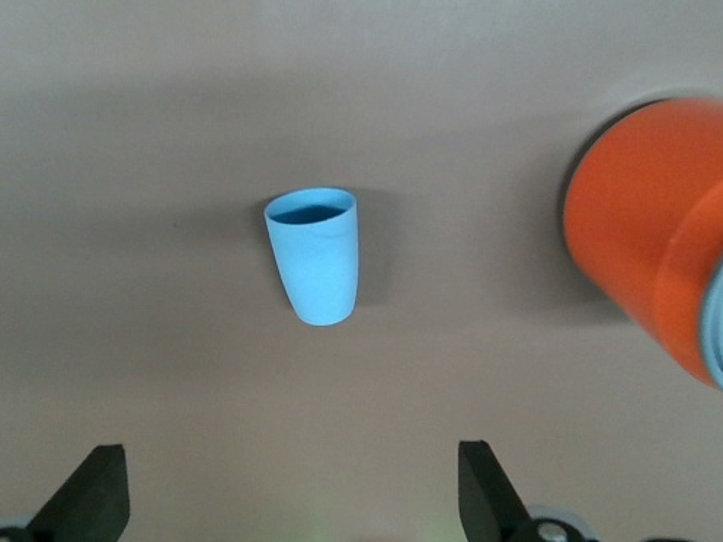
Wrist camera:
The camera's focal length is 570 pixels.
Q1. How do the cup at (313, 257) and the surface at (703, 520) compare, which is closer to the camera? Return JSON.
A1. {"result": "cup at (313, 257)"}

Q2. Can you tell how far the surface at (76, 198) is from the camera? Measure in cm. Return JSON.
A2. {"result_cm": 49.4}

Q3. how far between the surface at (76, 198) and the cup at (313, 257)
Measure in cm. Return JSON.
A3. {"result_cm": 23.0}

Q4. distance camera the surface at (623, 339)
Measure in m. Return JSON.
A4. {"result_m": 0.569}

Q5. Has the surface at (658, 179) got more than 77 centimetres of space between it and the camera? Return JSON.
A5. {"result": false}

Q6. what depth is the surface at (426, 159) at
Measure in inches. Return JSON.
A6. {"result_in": 19.2}

